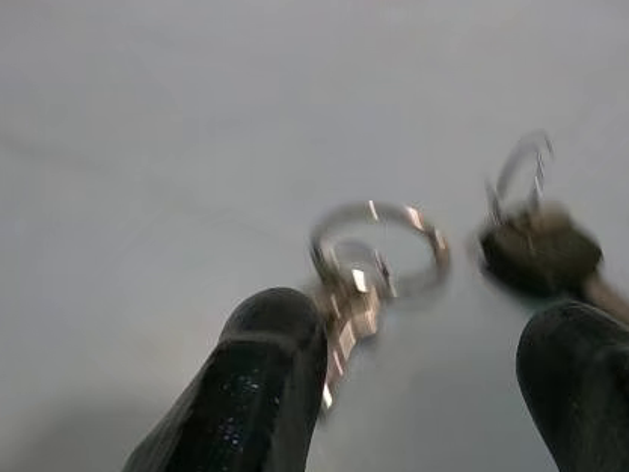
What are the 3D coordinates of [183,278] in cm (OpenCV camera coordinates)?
(-3.4, 1.1, 16.6)

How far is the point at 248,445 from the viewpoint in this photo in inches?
2.46

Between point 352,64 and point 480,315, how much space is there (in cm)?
17.2

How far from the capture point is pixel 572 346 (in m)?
0.081

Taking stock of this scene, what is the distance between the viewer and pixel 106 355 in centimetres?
14.5

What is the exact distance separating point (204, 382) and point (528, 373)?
0.056 meters

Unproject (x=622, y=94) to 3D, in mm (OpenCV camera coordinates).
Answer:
(152, -70, 292)

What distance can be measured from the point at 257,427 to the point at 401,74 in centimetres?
25.0

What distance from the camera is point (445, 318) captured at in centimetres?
15.8

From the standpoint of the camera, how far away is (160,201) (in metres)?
0.194

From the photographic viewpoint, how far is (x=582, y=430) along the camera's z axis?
76 millimetres

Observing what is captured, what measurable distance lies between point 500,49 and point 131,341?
10.48 inches

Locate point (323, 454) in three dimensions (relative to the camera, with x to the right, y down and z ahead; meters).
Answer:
(0.002, 0.046, 0.125)

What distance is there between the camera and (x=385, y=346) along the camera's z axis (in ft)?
0.491

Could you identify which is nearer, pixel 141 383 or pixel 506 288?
pixel 141 383

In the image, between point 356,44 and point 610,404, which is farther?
point 356,44

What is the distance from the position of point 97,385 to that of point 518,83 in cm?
23.9

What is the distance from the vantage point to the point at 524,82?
0.970ft

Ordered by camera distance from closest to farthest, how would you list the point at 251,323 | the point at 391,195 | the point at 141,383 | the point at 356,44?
1. the point at 251,323
2. the point at 141,383
3. the point at 391,195
4. the point at 356,44

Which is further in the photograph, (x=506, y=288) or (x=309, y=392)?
(x=506, y=288)

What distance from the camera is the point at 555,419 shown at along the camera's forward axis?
8.7 centimetres

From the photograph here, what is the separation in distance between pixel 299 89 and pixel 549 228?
13.1 centimetres

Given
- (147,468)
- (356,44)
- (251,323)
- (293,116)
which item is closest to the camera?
(147,468)
